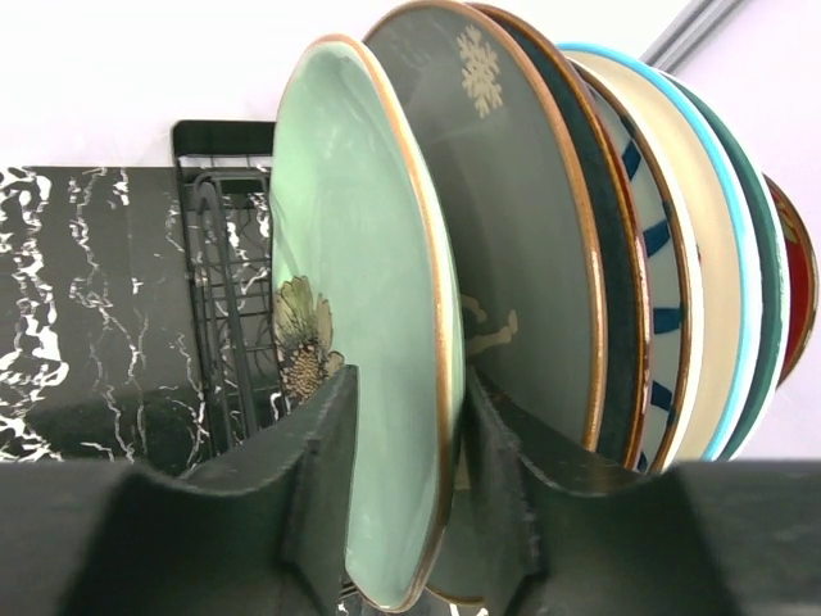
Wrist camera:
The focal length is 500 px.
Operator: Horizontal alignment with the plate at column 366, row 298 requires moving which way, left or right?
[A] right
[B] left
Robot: B
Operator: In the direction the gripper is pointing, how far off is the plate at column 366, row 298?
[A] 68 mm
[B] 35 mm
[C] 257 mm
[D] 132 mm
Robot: B
